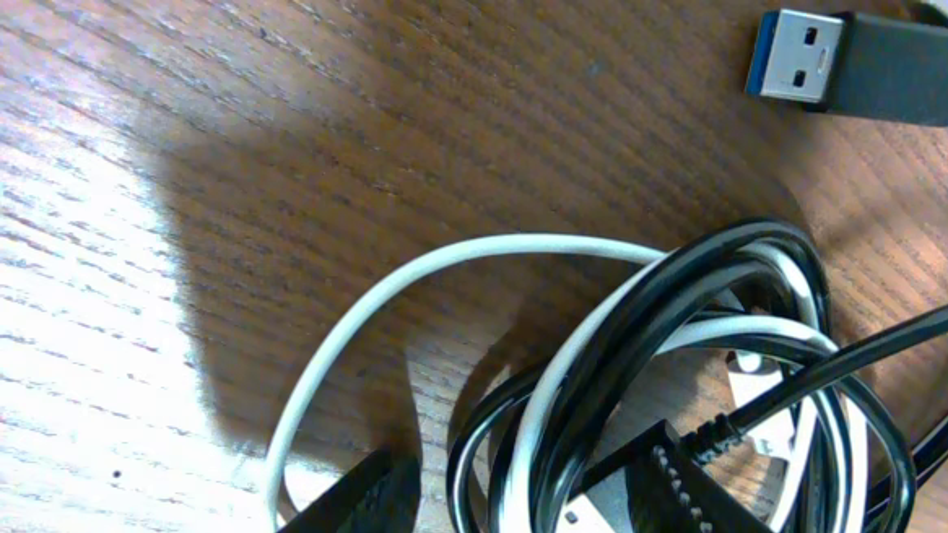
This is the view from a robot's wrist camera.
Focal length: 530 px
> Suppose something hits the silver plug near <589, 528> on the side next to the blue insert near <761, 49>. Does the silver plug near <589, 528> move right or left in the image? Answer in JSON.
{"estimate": "left"}
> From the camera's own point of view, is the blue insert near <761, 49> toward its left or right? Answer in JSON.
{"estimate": "right"}
